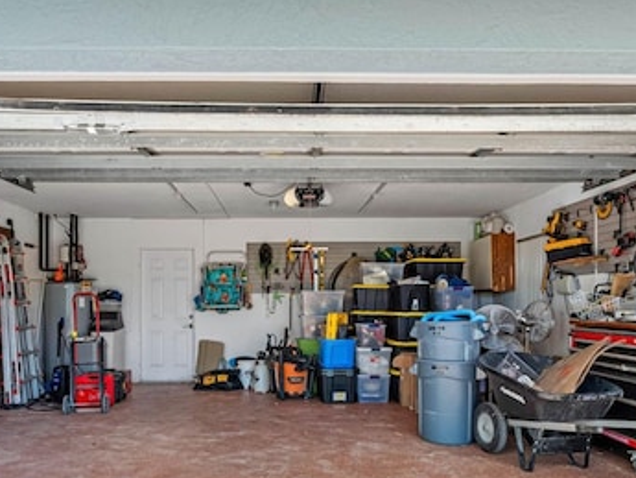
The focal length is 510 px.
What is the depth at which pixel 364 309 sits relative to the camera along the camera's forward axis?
6.89 meters

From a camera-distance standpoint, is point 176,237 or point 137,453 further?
point 176,237

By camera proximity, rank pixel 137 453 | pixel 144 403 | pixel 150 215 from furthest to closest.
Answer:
pixel 150 215
pixel 144 403
pixel 137 453

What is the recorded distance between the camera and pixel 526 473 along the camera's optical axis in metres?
3.67

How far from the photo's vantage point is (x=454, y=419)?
443 cm

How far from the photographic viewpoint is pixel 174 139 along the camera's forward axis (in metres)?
4.04

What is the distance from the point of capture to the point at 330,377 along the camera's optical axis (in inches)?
252

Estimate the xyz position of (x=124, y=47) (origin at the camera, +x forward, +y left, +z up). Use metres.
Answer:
(2.14, 0.79, 0.76)

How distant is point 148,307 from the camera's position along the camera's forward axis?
8.12m

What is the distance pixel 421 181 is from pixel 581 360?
2512 mm

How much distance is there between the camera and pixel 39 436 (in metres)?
4.61

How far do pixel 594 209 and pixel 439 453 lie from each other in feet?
10.5

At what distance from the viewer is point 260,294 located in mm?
8261

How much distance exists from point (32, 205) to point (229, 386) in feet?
12.1

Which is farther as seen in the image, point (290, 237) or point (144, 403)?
point (290, 237)

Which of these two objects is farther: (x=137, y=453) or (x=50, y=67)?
(x=137, y=453)

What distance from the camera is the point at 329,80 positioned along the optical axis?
2404 millimetres

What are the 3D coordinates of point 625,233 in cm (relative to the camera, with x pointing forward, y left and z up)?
(521, -302, 2)

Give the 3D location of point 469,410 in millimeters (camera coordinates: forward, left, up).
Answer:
(4439, -1330, -1528)

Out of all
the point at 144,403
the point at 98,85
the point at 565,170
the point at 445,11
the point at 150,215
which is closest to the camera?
the point at 445,11

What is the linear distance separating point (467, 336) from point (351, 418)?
1801 mm

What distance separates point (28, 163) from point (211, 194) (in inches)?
85.4

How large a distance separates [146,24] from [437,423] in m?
3.85
